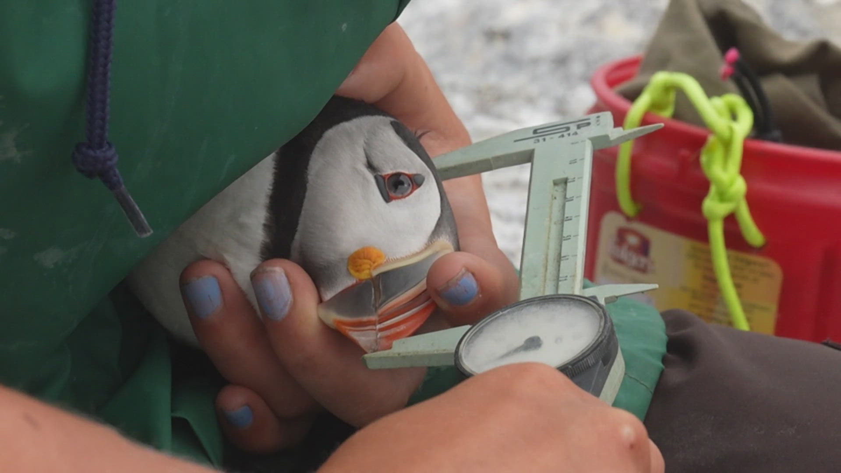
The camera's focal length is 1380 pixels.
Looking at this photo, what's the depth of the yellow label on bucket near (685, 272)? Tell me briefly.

84.0 cm from the camera.

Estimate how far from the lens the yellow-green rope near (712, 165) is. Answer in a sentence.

The depth is 78.4 cm.

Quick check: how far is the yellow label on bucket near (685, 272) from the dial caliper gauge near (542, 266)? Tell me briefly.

Around 32.9 cm, point to point.

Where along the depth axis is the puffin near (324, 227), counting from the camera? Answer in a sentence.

The camera is 52.2 cm from the puffin near (324, 227).

